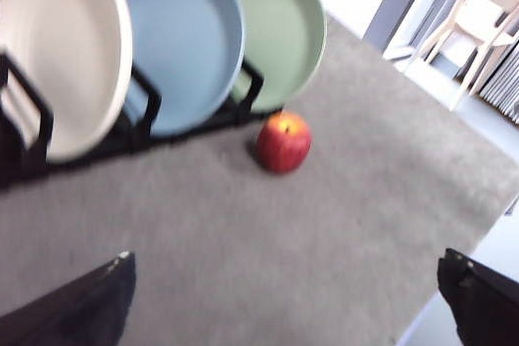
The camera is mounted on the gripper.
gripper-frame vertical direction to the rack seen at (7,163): down
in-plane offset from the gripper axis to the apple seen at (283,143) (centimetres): left: 0.7 and down: 8.9
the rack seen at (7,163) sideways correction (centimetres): left: 26.2
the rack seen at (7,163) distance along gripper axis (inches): 11.2
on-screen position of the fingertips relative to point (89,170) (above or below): below
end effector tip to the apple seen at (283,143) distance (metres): 0.436
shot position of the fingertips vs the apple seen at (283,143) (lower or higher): lower
